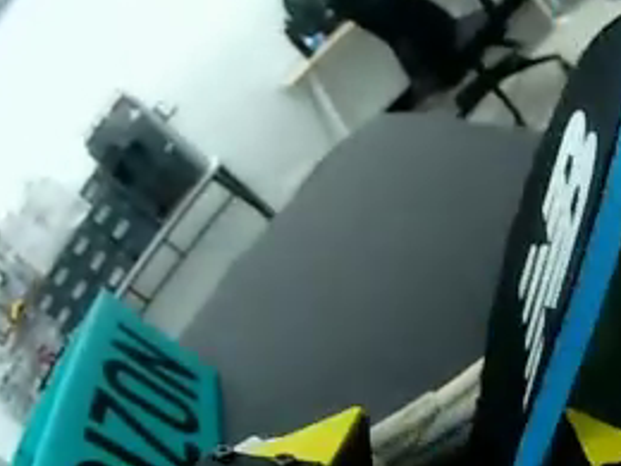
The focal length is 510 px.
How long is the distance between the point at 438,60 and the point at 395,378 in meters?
1.882

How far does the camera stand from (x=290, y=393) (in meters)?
0.404

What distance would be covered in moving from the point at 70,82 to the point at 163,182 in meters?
0.916

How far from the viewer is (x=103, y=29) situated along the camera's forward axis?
8.650 feet

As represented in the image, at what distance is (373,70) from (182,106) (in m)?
1.165

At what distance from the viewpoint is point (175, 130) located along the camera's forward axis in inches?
111.82

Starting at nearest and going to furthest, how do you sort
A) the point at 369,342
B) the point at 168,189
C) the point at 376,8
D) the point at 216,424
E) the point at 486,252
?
1. the point at 486,252
2. the point at 369,342
3. the point at 216,424
4. the point at 376,8
5. the point at 168,189

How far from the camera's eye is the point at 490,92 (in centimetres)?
229.7

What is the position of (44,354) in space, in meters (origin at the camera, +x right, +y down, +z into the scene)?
(-1.779, 0.748, 2.881)

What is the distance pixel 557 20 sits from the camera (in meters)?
2.362

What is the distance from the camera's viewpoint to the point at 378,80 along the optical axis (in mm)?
2974

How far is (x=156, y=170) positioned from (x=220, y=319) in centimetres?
204.7

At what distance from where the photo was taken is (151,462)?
0.351 m

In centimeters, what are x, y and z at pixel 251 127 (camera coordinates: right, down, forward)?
(-36.0, -60.1, 291.2)

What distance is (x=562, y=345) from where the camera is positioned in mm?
76

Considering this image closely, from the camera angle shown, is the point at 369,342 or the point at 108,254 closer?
the point at 369,342

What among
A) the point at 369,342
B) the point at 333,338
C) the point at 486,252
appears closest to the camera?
the point at 486,252

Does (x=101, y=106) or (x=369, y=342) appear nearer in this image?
(x=369, y=342)

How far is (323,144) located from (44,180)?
5.610 feet

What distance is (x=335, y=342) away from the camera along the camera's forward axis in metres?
0.398

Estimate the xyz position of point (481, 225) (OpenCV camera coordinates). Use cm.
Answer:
(12.0, -0.5, 34.0)

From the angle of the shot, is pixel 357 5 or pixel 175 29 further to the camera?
pixel 175 29
